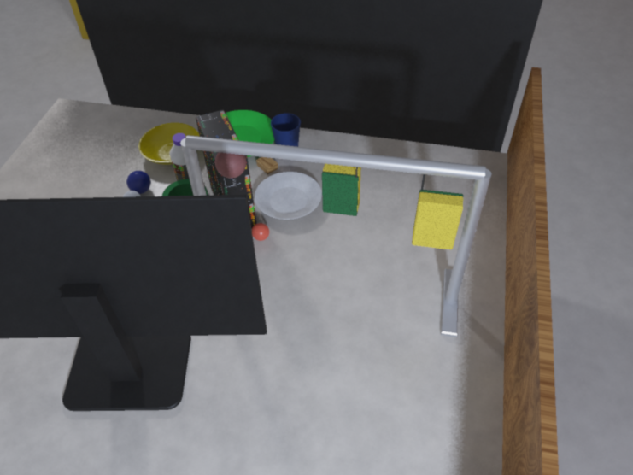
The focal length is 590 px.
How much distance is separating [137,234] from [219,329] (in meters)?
0.262

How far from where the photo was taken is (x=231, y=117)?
5.264ft

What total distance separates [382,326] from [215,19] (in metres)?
1.026

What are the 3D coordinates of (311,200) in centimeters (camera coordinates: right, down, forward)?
(-1.2, -8.8, 140.1)

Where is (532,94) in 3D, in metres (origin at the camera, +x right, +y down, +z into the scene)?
(0.459, -0.304, 1.266)

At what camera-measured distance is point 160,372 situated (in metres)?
1.114

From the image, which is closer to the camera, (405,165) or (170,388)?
(405,165)

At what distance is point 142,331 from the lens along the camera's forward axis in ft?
3.351

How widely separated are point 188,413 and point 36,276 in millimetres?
365

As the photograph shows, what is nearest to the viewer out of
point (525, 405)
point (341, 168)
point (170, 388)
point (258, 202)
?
point (525, 405)

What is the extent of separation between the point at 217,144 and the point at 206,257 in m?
0.218

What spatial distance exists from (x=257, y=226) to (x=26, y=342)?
1.706 ft

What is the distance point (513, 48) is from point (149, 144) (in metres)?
0.981

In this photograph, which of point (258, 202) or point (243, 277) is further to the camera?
point (258, 202)

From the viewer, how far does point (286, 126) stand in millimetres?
1503

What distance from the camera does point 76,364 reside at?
112.8 cm

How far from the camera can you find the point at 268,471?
3.281 ft

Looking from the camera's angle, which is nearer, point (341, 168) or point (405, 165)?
point (405, 165)

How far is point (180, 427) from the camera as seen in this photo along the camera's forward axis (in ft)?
3.454

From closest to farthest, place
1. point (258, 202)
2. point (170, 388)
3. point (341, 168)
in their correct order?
point (341, 168)
point (170, 388)
point (258, 202)

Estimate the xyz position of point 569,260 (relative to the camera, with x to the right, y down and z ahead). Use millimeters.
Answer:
(971, 87, 2293)

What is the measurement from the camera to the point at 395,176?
146.2 cm

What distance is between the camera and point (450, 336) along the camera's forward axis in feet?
3.806
